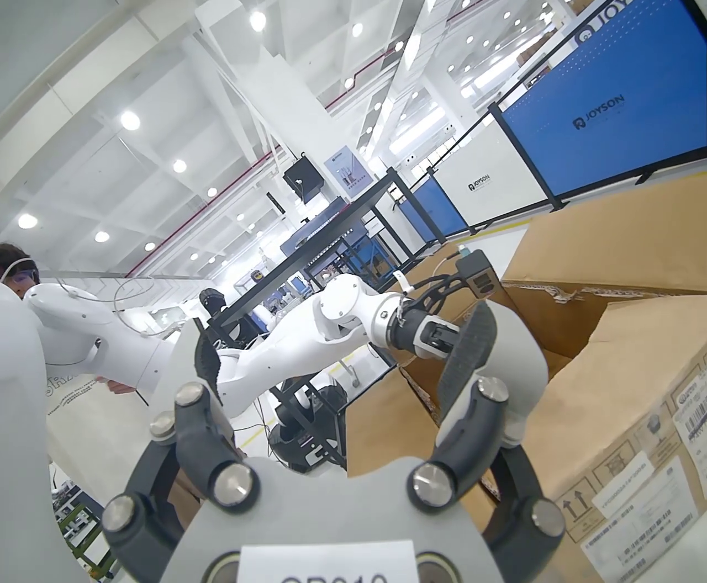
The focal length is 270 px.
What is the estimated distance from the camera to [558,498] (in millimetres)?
163

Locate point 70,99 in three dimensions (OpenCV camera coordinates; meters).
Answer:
(-2.873, -1.970, 2.559)

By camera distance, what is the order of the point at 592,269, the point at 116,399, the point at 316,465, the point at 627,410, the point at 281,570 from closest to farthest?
1. the point at 281,570
2. the point at 627,410
3. the point at 592,269
4. the point at 116,399
5. the point at 316,465

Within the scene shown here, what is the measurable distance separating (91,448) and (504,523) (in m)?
0.957

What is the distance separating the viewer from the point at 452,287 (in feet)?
1.135

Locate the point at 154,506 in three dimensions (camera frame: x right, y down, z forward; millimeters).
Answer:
(-47, 56, 64)

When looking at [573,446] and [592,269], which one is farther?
[592,269]

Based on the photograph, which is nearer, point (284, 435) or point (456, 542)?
point (456, 542)

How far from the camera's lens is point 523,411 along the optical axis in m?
0.075

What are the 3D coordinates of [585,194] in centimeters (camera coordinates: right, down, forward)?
(216.3, -80.6, 222.5)

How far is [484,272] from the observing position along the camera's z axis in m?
0.310

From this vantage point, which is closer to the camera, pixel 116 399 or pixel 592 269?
pixel 592 269

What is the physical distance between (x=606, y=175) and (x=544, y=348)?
2.557m

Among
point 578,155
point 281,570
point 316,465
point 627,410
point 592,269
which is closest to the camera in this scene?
point 281,570

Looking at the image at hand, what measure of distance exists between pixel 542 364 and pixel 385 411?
31.8cm

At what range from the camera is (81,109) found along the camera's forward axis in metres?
2.610

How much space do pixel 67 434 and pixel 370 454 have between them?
2.651 feet

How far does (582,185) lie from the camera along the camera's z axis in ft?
7.168

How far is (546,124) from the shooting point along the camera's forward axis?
213.9 centimetres

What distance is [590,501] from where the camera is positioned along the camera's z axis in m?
0.162

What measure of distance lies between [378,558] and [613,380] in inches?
10.39

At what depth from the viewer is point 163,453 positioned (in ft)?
0.237

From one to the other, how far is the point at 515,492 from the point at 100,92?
13.924 ft
